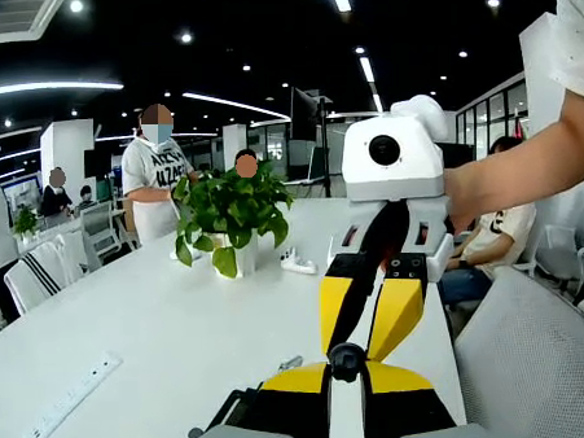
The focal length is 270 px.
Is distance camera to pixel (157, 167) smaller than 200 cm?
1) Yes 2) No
1) Yes
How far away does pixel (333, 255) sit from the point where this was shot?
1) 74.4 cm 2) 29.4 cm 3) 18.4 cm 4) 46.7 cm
3) 18.4 cm
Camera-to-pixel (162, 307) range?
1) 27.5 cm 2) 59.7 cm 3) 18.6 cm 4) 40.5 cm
2) 59.7 cm
